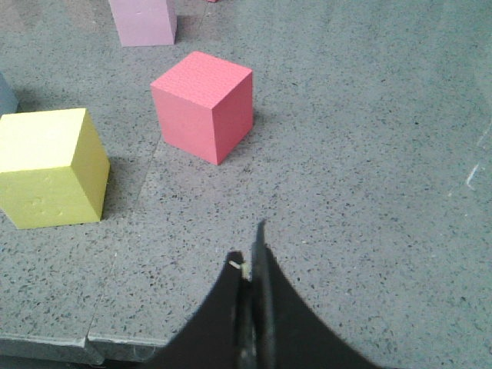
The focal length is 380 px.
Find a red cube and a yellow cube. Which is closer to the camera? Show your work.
Red cube: pixel (202, 96), depth ≈ 29.0 cm
Yellow cube: pixel (54, 159), depth ≈ 24.6 cm
Compare the depths: 24.6 < 29.0
Answer: yellow cube
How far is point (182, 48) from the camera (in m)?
0.46
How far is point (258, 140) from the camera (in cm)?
34.6
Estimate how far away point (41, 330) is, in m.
0.23
